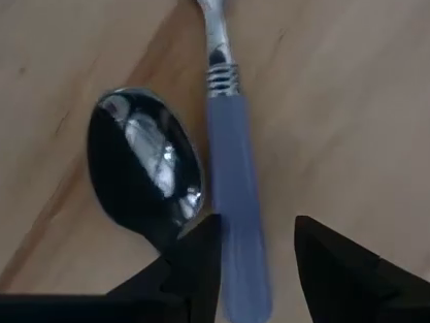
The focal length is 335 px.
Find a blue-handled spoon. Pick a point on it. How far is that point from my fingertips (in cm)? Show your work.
Where the fingertips would meet: at (263, 233), depth: about 11.0 cm
Blue-handled spoon: at (232, 223), depth: about 11.0 cm
Ahead = object depth - fingertip depth = 11.0 - 11.0 = 0.0 cm
Right of the fingertips: about -1.0 cm
Down from the fingertips: about -0.3 cm
Straight-line distance = sqrt(ahead^2 + right^2 + down^2) = sqrt(0.0^2 + (-1.0)^2 + (-0.3)^2) = 1.0 cm
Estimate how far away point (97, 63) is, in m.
0.102
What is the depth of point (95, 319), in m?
0.034
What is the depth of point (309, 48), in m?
0.112
